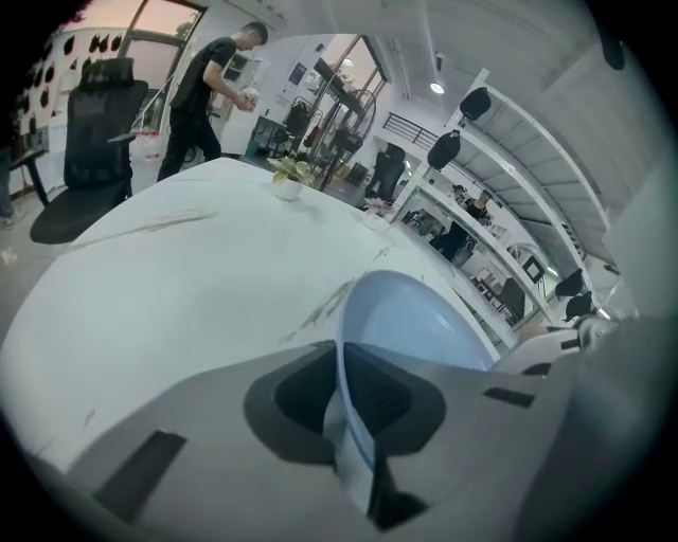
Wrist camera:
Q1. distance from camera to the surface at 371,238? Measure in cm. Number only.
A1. 37.1

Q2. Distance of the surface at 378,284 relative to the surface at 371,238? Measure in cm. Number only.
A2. 21.2

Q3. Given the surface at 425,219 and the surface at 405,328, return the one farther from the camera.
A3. surface at 425,219

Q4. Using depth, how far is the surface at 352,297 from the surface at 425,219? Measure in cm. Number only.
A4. 219.1

